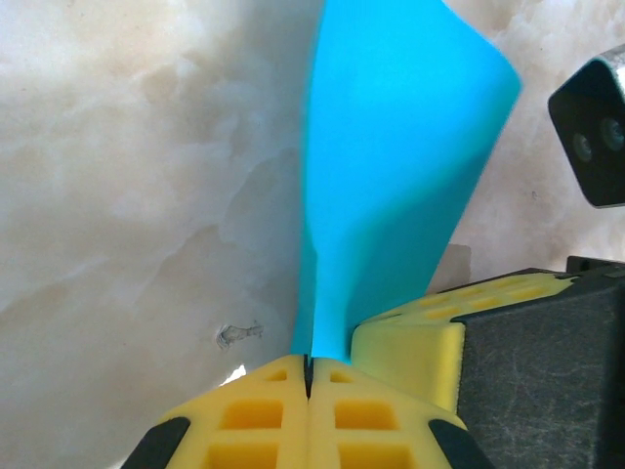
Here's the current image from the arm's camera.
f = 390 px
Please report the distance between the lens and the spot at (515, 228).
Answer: 0.172 m
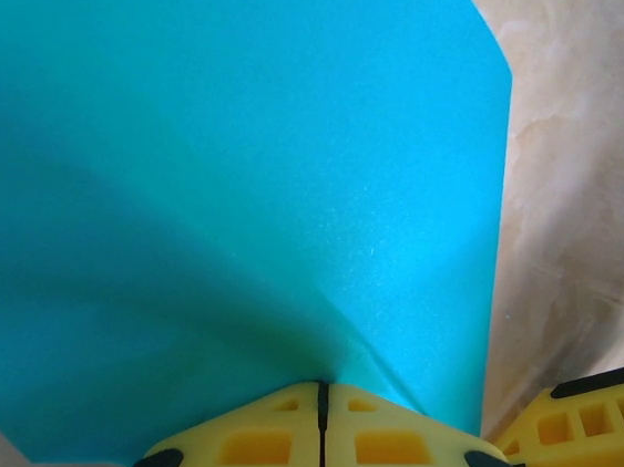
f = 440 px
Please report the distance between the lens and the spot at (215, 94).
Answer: 0.066 m
